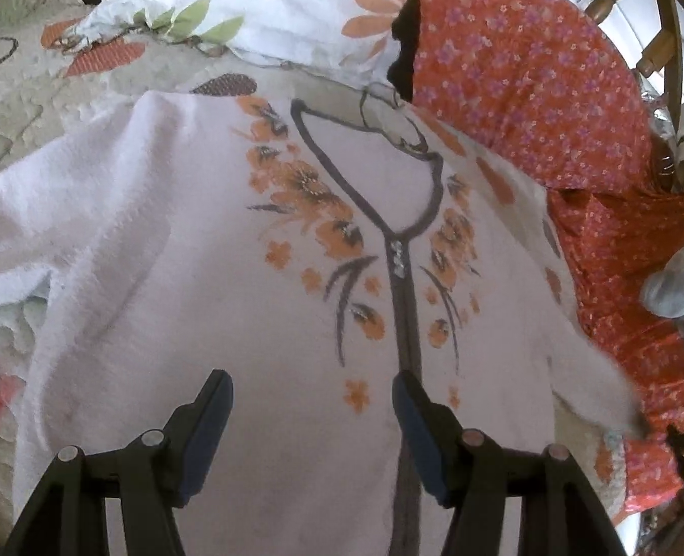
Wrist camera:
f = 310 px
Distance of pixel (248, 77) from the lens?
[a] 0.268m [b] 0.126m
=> [a] 0.268m
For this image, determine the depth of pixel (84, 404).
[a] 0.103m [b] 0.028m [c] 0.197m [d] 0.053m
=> [a] 0.103m
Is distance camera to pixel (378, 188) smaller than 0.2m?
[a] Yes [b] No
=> [b] No
